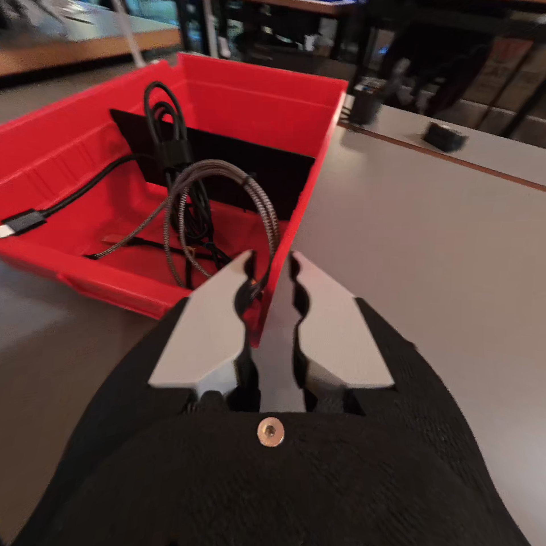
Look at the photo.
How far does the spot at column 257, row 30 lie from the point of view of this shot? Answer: 1.905 m
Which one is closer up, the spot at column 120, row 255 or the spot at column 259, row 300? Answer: The spot at column 259, row 300
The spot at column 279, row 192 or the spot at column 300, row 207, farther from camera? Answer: The spot at column 279, row 192
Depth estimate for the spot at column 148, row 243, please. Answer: 0.217 m
